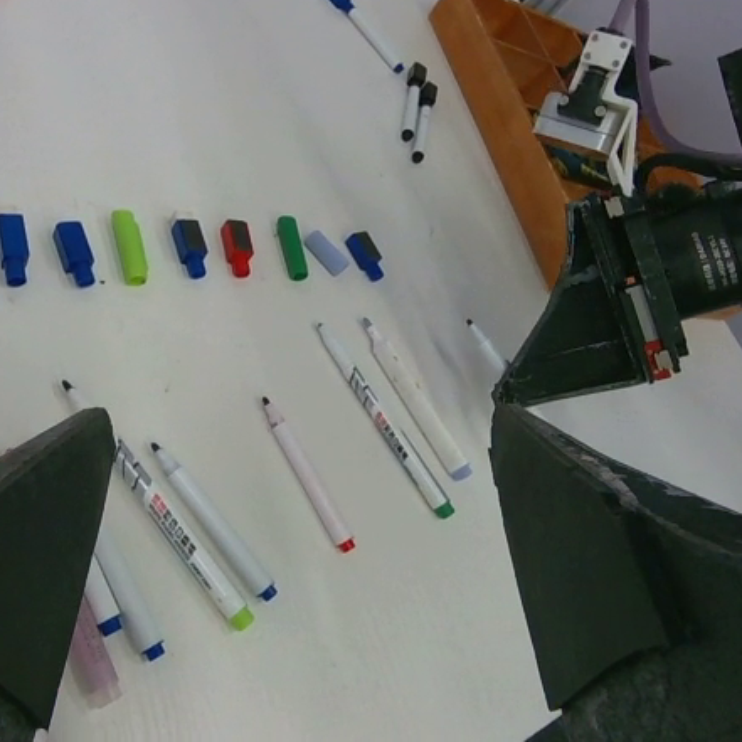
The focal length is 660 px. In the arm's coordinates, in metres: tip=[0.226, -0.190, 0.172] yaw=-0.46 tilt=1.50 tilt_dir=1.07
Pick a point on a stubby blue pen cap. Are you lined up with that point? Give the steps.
Stubby blue pen cap: pixel (73, 246)
Spot straight below the gripper: (117, 582)
Offset right in the picture ≈ -0.050 m
Offset up in the picture ≈ 0.152 m
Picture right, in the arm's axes = (cos(yaw), sin(yaw)) = (cos(-0.46), sin(-0.46)) = (0.896, -0.444)
Picture up, in the arm's axes = (-sin(yaw), cos(yaw)) = (0.444, 0.896)
Move = offset right × picture right + offset up × picture up = -0.050 × (0.896, -0.444) + 0.152 × (0.444, 0.896) = (0.023, 0.158) m
Goal = tip + move = (0.226, -0.190) + (0.023, 0.158) = (0.249, -0.032) m
Length of the move = √(0.023² + 0.158²) = 0.160 m
Lined up (within 0.02 m)? 0.160 ≥ 0.02, so no
